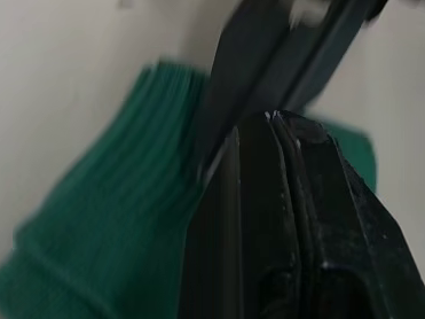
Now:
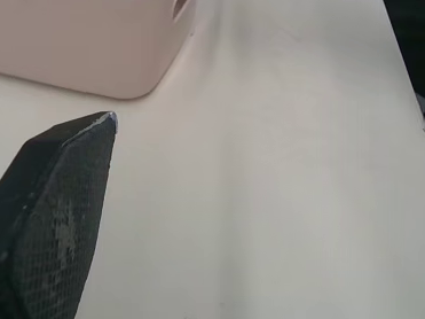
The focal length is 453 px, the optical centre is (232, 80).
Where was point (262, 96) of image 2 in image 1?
out of view
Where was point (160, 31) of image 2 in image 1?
out of view
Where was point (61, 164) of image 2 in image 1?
on the gripper
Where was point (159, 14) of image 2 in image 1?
out of view
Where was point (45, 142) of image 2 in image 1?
on the gripper
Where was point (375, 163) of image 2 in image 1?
out of view
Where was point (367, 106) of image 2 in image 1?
out of view
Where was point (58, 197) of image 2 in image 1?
on the gripper
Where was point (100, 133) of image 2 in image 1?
on the gripper
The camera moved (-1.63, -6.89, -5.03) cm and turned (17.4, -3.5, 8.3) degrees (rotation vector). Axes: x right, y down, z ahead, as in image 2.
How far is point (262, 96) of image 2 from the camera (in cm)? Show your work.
Match in image 1: out of view, so can't triangulate
Depth ≈ 36.7 cm
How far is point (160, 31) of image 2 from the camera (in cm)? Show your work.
Match in image 1: out of view, so can't triangulate
Depth ≈ 32.4 cm
